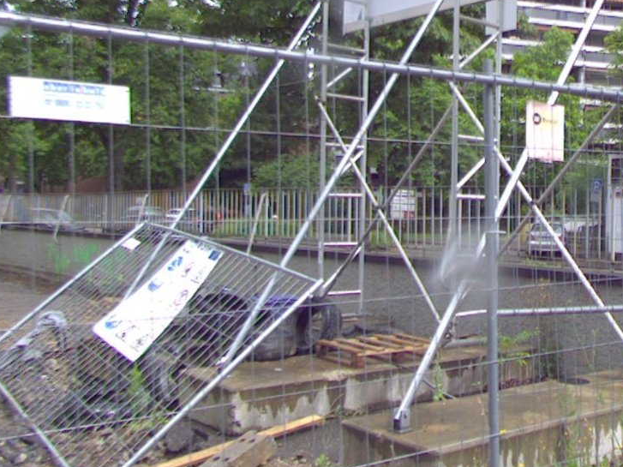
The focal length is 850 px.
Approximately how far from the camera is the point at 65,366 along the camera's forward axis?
791 cm

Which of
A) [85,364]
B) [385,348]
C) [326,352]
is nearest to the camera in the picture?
[385,348]

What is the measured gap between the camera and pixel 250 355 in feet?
21.8

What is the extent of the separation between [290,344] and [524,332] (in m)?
2.25

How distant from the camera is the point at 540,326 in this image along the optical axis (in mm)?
7465

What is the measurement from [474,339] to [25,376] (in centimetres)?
357

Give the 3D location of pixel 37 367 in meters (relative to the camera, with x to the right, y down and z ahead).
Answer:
(-2.20, 1.06, 7.60)

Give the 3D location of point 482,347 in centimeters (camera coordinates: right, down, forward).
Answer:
(147, 95, 719)

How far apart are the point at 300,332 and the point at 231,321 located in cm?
198

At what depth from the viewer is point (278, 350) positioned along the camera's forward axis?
259 inches

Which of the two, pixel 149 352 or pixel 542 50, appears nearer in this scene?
pixel 149 352

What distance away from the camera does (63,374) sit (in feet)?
25.2

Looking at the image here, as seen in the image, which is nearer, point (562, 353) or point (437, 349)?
point (437, 349)

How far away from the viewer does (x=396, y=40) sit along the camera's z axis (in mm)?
15310

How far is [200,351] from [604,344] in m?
3.28

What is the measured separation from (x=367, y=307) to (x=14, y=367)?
11.7 feet

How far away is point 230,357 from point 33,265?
14.1 m

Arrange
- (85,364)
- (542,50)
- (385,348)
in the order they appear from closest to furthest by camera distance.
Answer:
(385,348) < (85,364) < (542,50)

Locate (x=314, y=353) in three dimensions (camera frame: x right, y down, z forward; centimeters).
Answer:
(6, 92, 688)

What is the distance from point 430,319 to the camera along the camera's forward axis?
877 cm

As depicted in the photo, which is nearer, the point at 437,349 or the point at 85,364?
the point at 437,349

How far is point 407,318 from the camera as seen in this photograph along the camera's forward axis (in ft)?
30.0

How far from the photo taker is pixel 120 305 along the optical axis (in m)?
7.34
